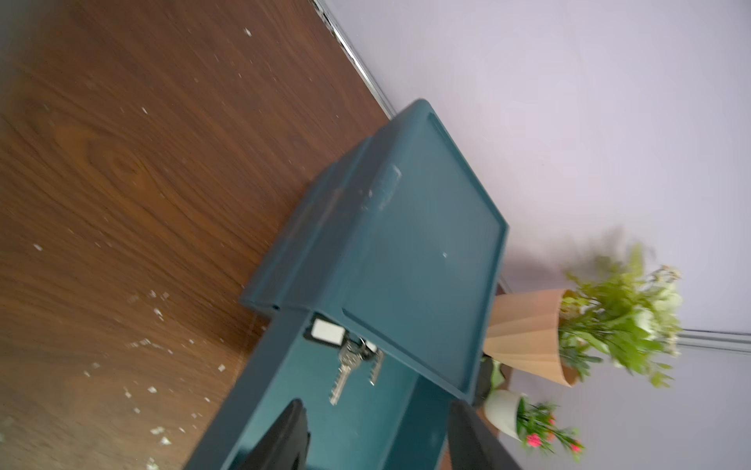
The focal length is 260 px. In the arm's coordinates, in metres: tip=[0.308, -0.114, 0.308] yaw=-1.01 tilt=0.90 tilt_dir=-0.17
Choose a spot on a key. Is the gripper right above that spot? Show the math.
Key: pixel (350, 355)
Going straight down, the gripper lands at: (280, 359)
Offset right in the image ≈ 0.084 m
Offset up in the image ≈ -0.014 m
Image right, in the arm's axes = (cos(yaw), sin(yaw)) = (cos(-1.01), sin(-1.01)) = (0.532, -0.847)
Image up, in the arm's axes = (-sin(yaw), cos(yaw)) = (0.847, 0.532)
Move = offset right × image right + offset up × image up = 0.084 × (0.532, -0.847) + (-0.014) × (0.847, 0.532) = (0.033, -0.079) m
Target = tip + move = (0.308, -0.114) + (0.033, -0.079) = (0.341, -0.193) m
Distance to move = √(0.033² + (-0.079)²) = 0.086 m
Lined up (within 0.02 m)? 0.086 ≥ 0.02, so no
